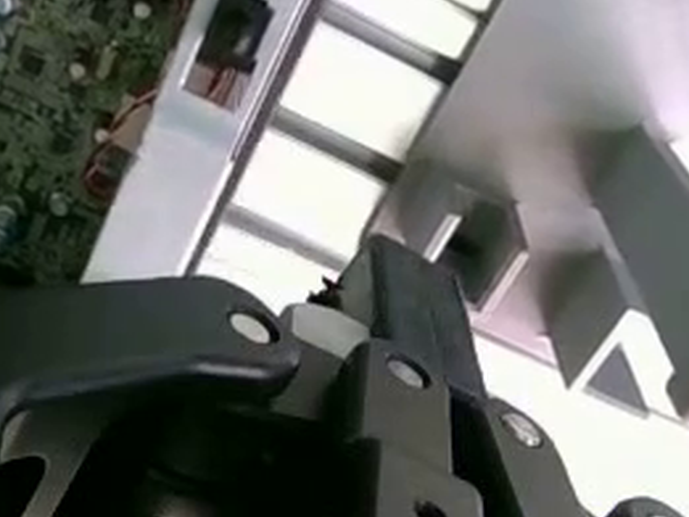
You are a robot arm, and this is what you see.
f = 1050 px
<question>Estimate the true distance between the spot at pixel (436,130) and the spot at pixel (175,80).
Options: 7.4 inches | 11.0 inches</question>
<answer>7.4 inches</answer>
<question>Work out whether the spot at pixel (587,309) or the spot at pixel (175,80) is the more distant one.
Options: the spot at pixel (175,80) | the spot at pixel (587,309)</question>
<answer>the spot at pixel (587,309)</answer>
<question>Is the gap between the camera and the spot at pixel (249,360) smaller than 10 inches?
Options: No | Yes</question>
<answer>Yes</answer>
<question>Camera distance of the spot at pixel (436,130)?
Options: 14.2 inches | 7.3 inches</question>
<answer>14.2 inches</answer>
<question>Camera-to-spot at pixel (172,30) range?
Options: 12.7 inches | 34.9 inches | 21.1 inches</question>
<answer>12.7 inches</answer>
<question>I want to know how far the spot at pixel (539,196) is from the camera.
Options: 4.9 inches | 14.6 inches | 7.0 inches | 10.1 inches</question>
<answer>14.6 inches</answer>
<question>how far is it the spot at pixel (587,309) to the spot at pixel (249,360)
Options: 11.0 inches | 23.4 inches | 16.1 inches | 34.1 inches</question>
<answer>11.0 inches</answer>
<question>Find the depth of the spot at pixel (428,98).
Options: 25.0 inches | 44.2 inches | 14.2 inches</question>
<answer>14.2 inches</answer>
